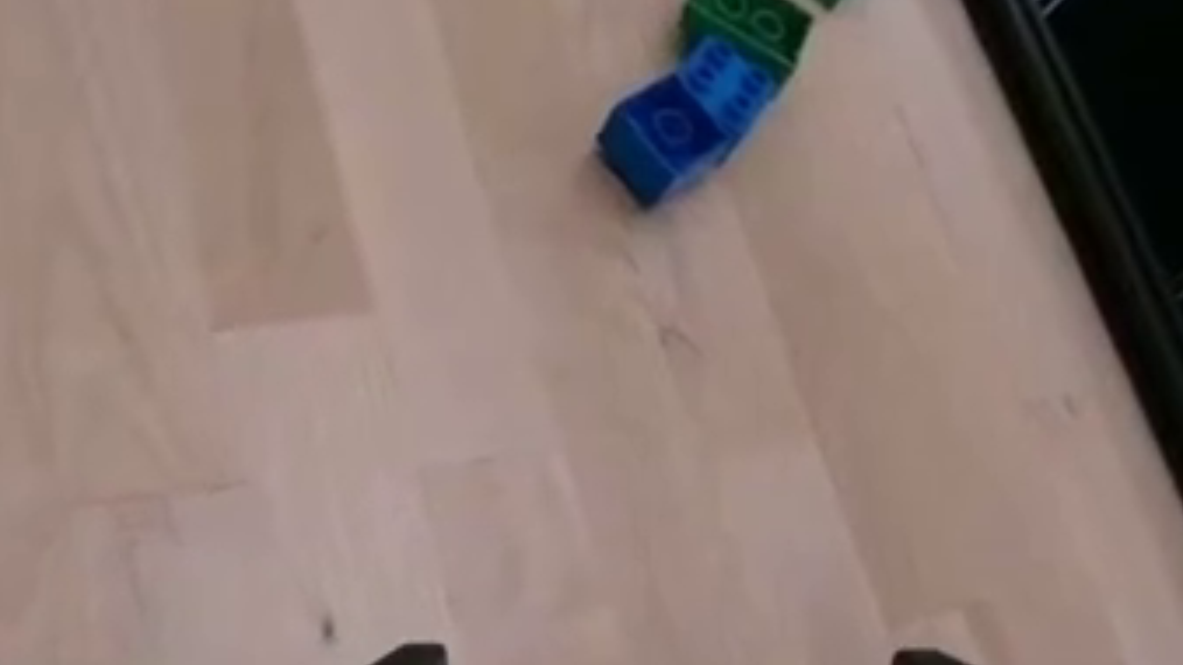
1. Sweeping a ruler's edge bottom-to-top across the picture, which object does it meet first, the blue brick at 659,134 or the green block at 736,12?
A: the green block
B: the blue brick
B
2. If you slide a sheet of paper up over the printed photo from its bottom edge, which of the blue brick at 659,134 or the green block at 736,12 gets hidden first?
A: the blue brick
B: the green block
A
